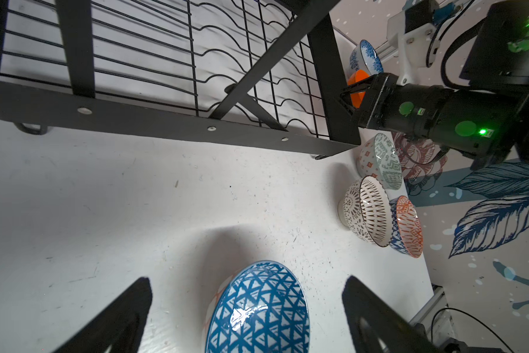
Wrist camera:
What three-part shift, in the hand's frame, reaches the black dish rack @ (118, 66) (centimetres)? -> 13.3 to the left, 8.7 up, 17.0 forward
What three-part shift, in the hand's frame, reaches the blue triangle-patterned bowl @ (261, 316) (centimetres)? -> 1.7 to the right, 14.5 down, 6.6 forward
